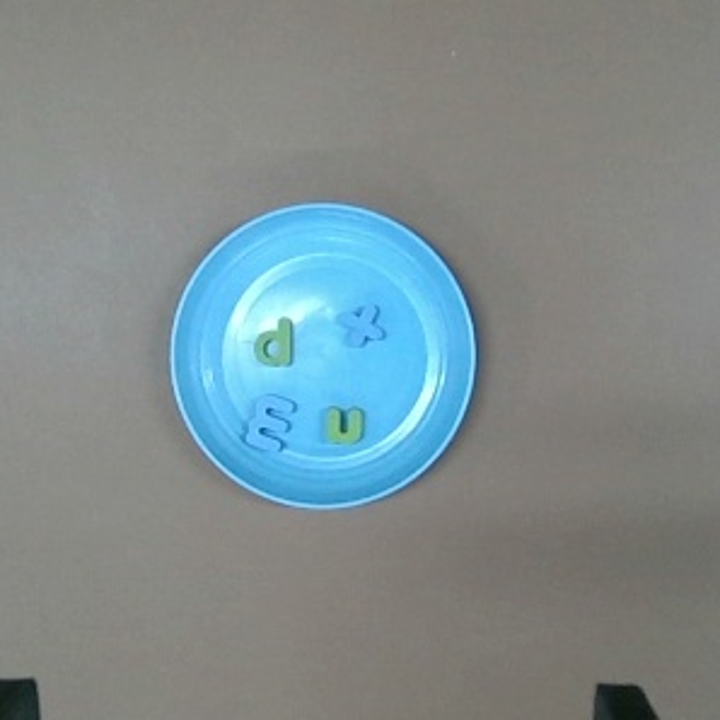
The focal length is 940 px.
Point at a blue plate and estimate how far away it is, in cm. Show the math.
Location: (320, 262)
Endpoints: (170, 356), (477, 356)
Size in the image = 477 - 170 = 307 px
Real size: about 20.2 cm
Distance = focal length * real size / size in the image = 940 * 20.2 / 307 = 61.9 cm
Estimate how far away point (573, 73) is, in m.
0.632
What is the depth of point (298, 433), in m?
0.635
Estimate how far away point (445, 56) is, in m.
0.631
